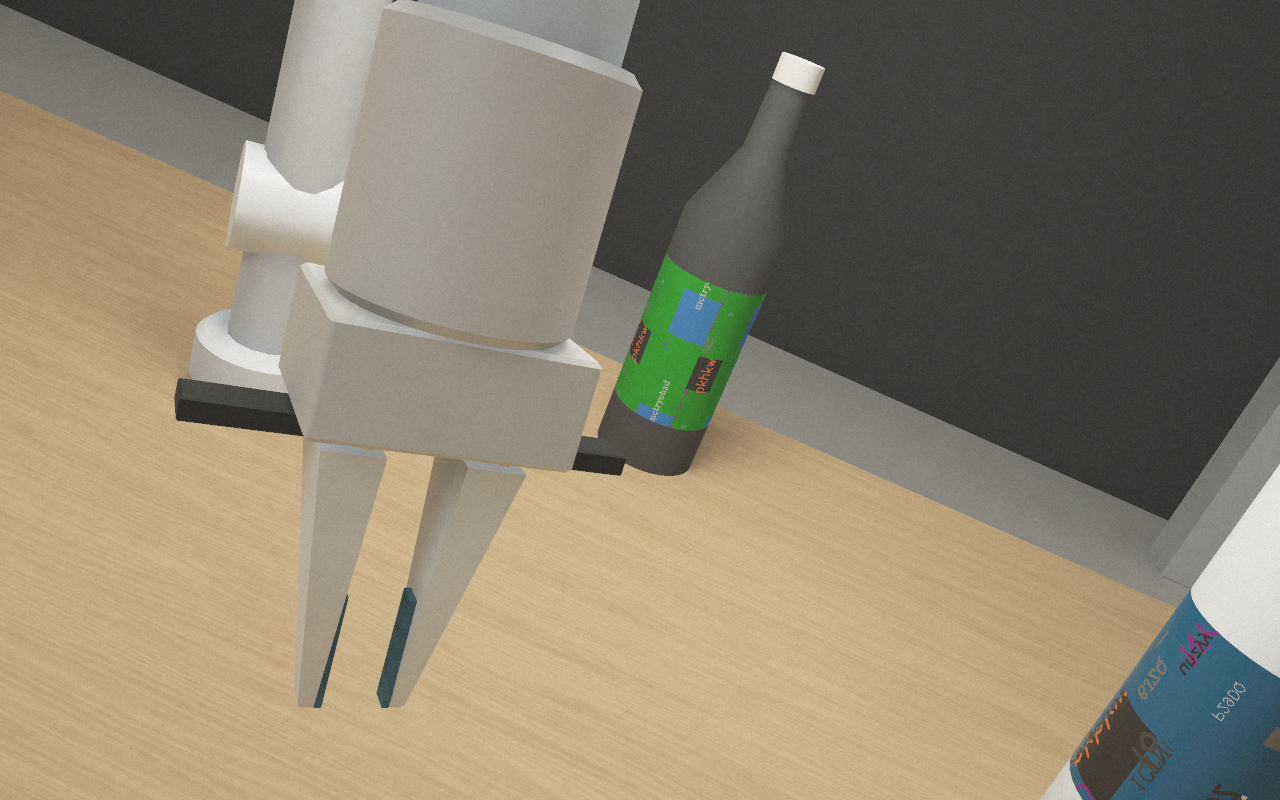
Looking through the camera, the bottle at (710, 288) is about 69cm away.
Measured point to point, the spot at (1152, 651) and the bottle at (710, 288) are 34cm apart.
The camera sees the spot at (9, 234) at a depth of 72cm.
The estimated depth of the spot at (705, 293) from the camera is 69cm.
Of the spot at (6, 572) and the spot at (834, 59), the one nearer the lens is the spot at (6, 572).
